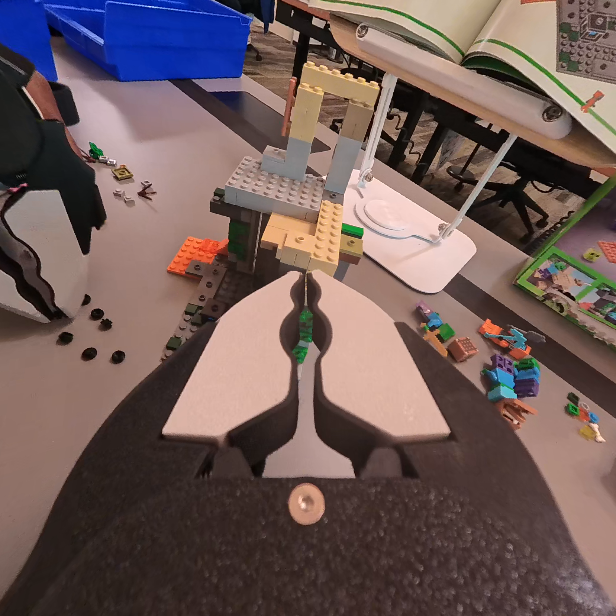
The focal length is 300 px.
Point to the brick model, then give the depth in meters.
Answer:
[297,215], 0.202 meters

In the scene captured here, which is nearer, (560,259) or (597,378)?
(597,378)

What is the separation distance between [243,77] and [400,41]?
0.521 m

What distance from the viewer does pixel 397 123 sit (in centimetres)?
269.2

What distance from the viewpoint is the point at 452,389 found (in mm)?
75

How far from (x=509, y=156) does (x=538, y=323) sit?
1.486 metres

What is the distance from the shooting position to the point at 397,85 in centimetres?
178.4

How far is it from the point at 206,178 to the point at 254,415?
0.367 meters

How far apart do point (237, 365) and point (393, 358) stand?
0.140 feet

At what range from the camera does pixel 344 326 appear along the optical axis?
9.5cm

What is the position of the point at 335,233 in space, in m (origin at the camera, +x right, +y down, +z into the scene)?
(0.017, -0.047, 0.184)

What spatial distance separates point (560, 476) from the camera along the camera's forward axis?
22.7cm

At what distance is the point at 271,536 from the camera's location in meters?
0.048

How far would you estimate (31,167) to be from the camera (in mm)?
146

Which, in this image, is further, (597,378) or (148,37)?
(148,37)

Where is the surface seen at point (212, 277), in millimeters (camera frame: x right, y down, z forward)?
(-84, -28, 259)

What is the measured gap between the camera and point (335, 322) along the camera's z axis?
96mm

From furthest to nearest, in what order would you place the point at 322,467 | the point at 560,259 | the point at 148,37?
the point at 148,37 → the point at 560,259 → the point at 322,467
